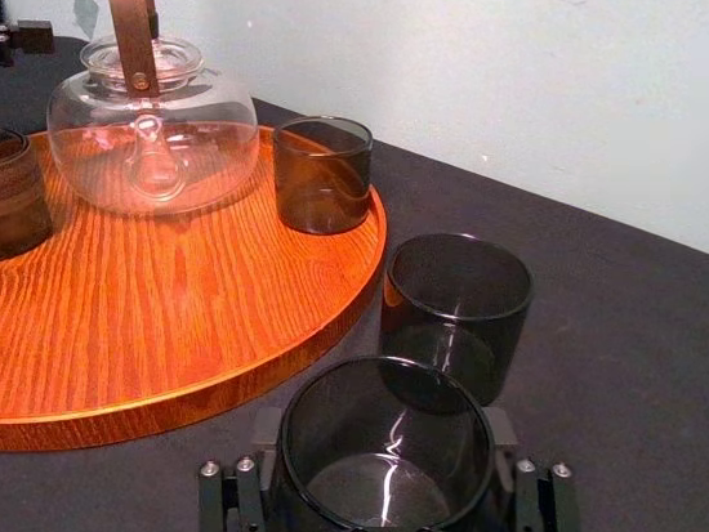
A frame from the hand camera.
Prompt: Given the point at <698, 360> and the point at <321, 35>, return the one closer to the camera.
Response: point at <698, 360>

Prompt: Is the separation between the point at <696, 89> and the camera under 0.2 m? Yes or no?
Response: no

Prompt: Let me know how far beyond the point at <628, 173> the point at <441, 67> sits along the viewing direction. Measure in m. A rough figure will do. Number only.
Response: 0.06

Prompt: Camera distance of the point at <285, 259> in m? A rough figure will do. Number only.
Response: 0.32

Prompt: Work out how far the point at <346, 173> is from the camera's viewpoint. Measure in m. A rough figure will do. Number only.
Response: 0.32

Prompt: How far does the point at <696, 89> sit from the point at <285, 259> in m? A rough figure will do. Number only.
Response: 0.29

